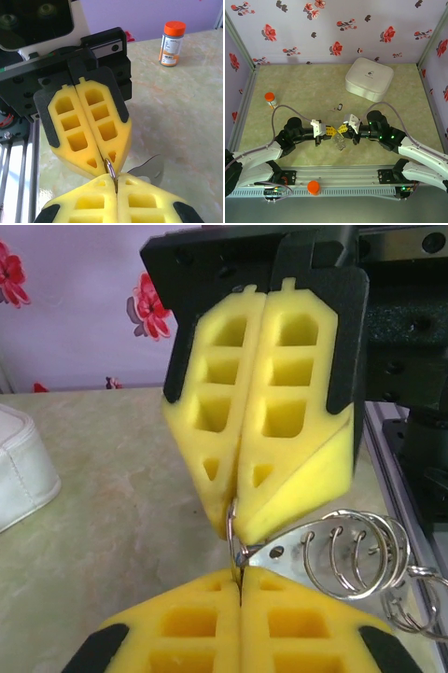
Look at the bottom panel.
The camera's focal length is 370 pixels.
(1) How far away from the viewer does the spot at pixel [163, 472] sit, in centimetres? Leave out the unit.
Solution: 46.6
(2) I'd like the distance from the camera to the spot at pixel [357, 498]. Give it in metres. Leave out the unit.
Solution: 0.383
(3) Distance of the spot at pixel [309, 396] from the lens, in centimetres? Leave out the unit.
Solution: 8.7
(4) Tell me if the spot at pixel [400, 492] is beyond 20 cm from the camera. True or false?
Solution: True.
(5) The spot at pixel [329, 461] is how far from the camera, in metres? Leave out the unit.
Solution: 0.087
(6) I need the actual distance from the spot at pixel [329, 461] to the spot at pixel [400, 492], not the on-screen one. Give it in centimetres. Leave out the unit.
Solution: 33.7
